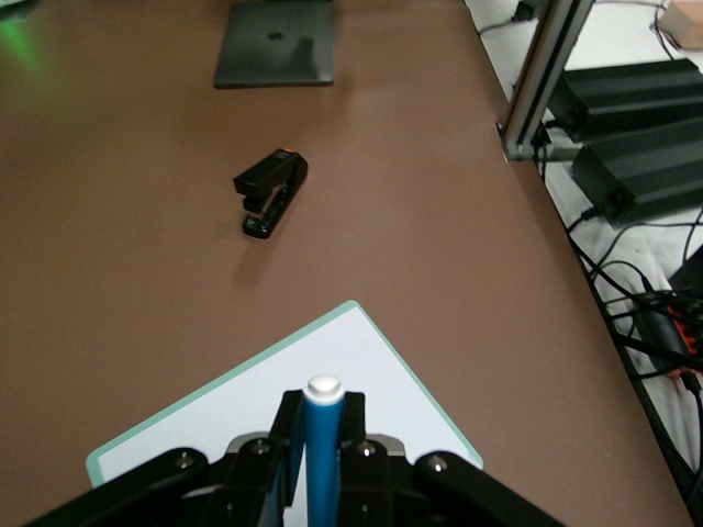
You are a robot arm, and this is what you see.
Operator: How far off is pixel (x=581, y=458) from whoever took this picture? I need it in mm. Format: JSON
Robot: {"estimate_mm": 405}
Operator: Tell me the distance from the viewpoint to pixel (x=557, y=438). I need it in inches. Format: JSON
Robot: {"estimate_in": 16.3}
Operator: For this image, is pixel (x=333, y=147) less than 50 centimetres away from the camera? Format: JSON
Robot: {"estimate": false}
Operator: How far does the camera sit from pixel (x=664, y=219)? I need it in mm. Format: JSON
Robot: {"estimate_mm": 586}
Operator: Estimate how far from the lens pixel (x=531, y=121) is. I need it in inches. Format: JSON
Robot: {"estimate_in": 24.7}
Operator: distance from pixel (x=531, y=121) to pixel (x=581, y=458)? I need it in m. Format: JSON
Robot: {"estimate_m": 0.459}
